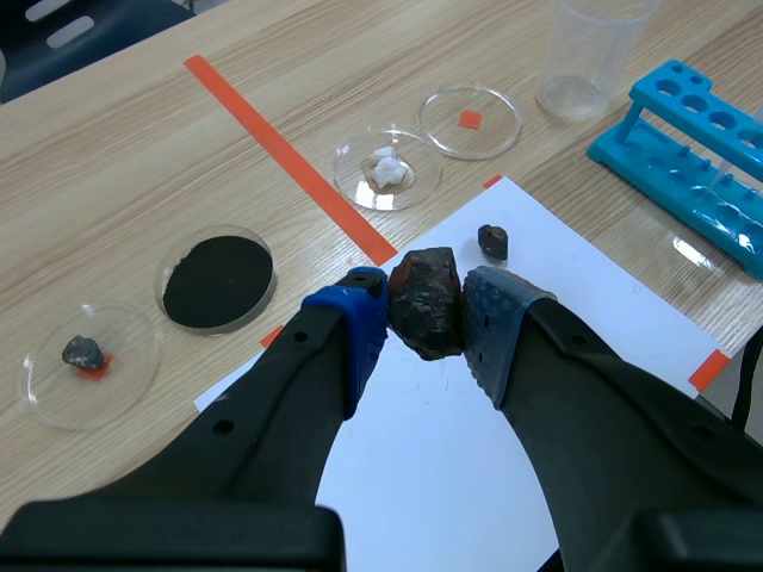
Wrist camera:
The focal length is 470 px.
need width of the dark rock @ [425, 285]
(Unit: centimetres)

2.2 cm.

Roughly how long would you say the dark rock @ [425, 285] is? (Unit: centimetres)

3.4 cm.

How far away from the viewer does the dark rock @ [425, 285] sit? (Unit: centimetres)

14.1 cm.

